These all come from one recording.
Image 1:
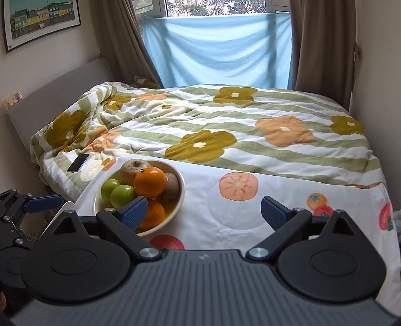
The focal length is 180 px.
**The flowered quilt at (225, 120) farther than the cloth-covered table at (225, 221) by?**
By about 62.2cm.

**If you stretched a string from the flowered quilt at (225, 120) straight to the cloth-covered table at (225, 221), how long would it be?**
approx 69.1cm

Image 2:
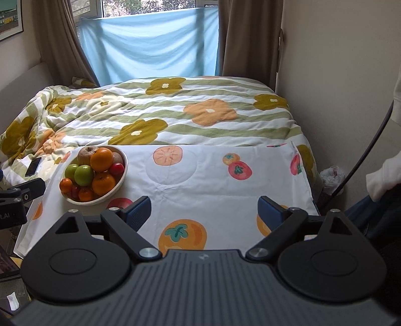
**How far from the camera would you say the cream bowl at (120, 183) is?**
38.9cm, roughly.

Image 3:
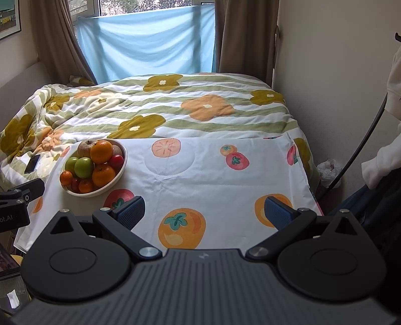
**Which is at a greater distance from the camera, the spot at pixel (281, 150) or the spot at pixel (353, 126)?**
The spot at pixel (353, 126).

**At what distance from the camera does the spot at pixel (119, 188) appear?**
The depth is 40.7cm.

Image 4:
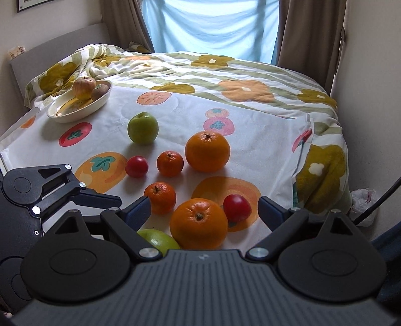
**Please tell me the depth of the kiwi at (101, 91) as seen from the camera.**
Roughly 39.8cm from the viewpoint.

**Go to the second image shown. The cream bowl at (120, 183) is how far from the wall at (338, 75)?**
They're about 103.9cm apart.

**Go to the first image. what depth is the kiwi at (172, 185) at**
About 35.1cm.

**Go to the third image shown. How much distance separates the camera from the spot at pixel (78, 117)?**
It's roughly 100.4cm from the lens.

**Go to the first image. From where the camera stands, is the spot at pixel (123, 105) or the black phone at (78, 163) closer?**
That's the black phone at (78, 163).

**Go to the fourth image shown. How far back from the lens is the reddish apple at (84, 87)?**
I'd say 40.0cm.

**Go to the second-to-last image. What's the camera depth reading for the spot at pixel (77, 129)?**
Maybe 91.5cm.

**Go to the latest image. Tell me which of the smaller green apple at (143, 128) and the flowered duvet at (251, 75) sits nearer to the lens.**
The smaller green apple, it seems.

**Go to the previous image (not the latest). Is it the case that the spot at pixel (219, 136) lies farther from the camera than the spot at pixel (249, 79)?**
nope

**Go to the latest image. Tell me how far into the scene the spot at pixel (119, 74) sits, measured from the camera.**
It's about 110.9cm away.

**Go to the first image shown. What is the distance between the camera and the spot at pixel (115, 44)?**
The camera is 141.1cm from the spot at pixel (115, 44).

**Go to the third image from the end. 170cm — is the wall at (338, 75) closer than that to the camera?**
yep

